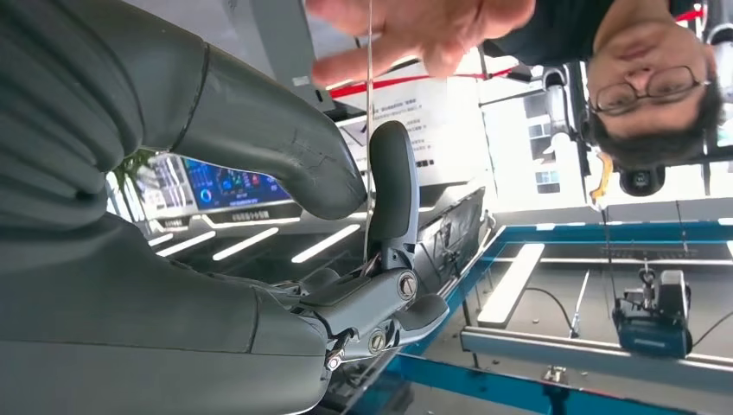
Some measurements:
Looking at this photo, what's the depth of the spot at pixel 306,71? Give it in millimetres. 1407
